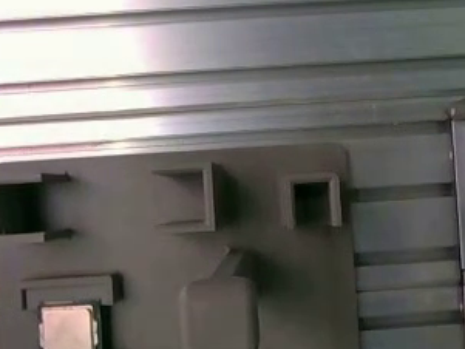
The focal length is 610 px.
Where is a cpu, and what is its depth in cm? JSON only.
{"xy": [70, 332], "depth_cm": 35.6}
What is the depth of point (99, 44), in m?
0.38
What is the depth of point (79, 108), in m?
0.38
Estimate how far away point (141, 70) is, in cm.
38.3
